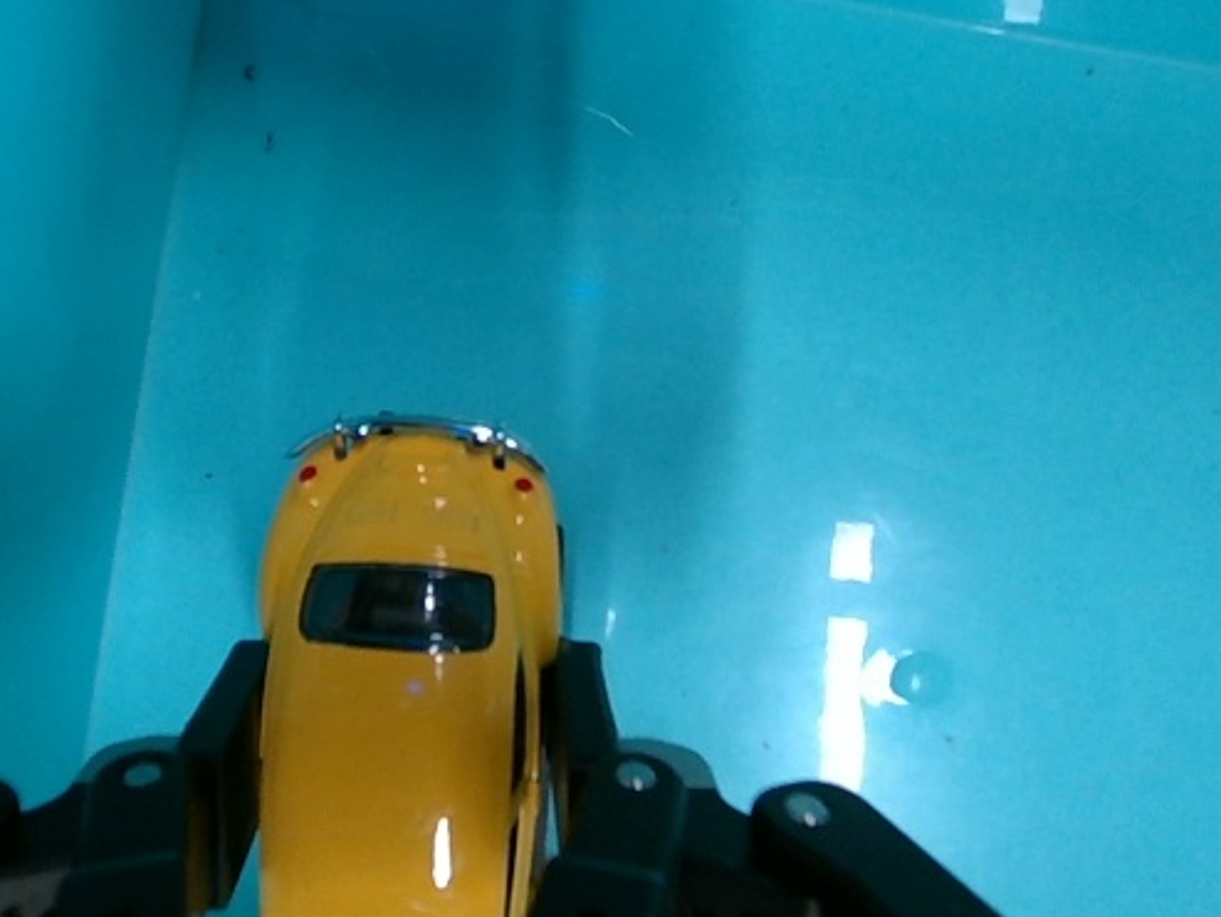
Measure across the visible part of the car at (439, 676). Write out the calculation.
Physical size: about 3.9 cm
Endpoints: (268, 676), (542, 676)
Apparent size = 542 - 268 = 274 px
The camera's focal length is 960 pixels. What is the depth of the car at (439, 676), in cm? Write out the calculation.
Depth = focal length * physical size / apparent size = 960 * 3.9 / 274 = 13.7 cm
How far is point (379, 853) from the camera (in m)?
0.128
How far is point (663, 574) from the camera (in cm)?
18.0
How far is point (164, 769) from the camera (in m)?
0.116
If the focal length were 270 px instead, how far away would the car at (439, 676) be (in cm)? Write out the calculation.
Depth = focal length * physical size / apparent size = 270 * 3.9 / 274 = 3.8 cm
